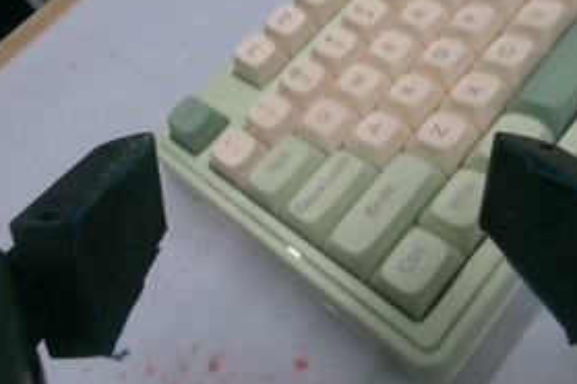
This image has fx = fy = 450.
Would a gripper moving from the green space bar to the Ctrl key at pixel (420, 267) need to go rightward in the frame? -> no
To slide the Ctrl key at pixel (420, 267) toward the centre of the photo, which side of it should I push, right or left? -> right
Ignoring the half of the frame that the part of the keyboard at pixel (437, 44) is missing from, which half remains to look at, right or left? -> right
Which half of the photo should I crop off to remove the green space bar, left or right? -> right
